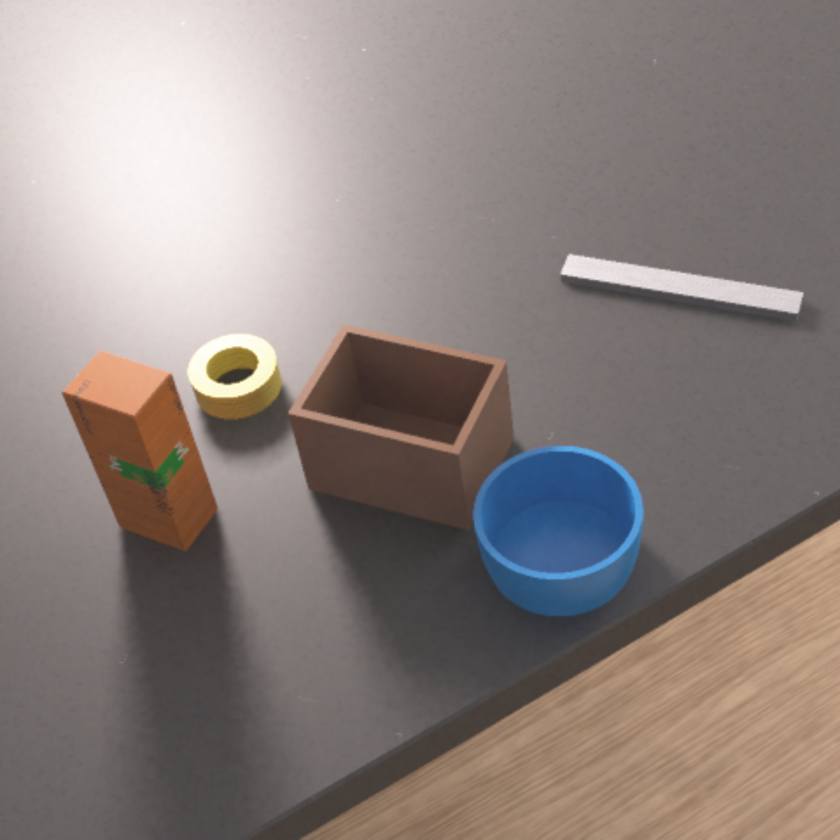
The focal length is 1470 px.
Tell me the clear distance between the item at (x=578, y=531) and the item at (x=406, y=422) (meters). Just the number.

0.010

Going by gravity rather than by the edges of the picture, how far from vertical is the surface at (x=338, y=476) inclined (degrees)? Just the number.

0

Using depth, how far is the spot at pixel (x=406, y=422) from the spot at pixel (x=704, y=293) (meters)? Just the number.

0.207

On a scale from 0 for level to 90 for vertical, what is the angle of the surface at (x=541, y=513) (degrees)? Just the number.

1

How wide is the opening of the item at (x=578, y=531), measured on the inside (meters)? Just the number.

0.081

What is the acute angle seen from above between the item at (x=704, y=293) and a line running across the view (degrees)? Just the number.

20

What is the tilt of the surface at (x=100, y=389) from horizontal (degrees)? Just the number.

0

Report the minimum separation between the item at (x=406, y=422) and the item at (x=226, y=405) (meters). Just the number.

0.050

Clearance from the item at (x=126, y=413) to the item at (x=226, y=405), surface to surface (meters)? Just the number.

0.059

